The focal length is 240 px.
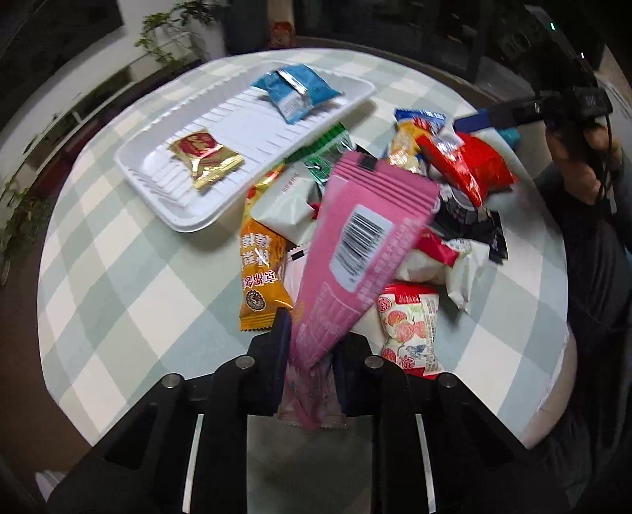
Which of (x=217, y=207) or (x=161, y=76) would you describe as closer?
(x=217, y=207)

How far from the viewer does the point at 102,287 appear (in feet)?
0.51

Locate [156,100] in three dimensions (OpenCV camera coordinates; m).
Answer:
(-0.261, -0.263, 0.298)

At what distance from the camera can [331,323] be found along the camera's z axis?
0.253ft

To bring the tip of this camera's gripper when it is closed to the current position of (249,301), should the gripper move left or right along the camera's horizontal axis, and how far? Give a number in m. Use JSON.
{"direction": "left", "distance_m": 0.033}

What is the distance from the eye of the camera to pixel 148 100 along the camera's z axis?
0.30 metres

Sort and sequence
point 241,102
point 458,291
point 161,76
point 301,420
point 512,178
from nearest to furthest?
1. point 301,420
2. point 458,291
3. point 512,178
4. point 241,102
5. point 161,76

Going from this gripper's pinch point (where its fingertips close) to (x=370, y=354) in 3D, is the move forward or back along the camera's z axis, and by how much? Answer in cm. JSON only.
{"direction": "back", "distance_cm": 4.5}

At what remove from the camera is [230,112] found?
24.9 centimetres

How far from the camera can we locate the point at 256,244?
140 mm

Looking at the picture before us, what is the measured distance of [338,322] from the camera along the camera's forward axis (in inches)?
2.96

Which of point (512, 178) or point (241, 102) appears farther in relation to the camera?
point (241, 102)

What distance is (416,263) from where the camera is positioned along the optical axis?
0.432ft

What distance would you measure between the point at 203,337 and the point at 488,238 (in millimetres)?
218

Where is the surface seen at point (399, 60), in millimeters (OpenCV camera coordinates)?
(764, -1622, 1480)

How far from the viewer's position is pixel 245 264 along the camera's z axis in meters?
0.14

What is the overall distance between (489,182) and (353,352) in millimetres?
184

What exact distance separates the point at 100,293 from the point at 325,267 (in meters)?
0.20

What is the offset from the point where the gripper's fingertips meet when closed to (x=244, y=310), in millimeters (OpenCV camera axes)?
(-37, -1, 7)

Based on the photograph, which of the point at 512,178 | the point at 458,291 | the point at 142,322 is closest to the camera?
the point at 458,291

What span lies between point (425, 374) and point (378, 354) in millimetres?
32

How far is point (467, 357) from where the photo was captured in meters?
0.13

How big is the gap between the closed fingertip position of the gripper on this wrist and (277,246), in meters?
0.05

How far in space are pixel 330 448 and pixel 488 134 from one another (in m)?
0.38

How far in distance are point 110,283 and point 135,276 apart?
0.03m

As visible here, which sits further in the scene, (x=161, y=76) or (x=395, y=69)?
(x=161, y=76)

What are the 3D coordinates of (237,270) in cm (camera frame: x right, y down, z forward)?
(-4.9, 1.1, 16.2)
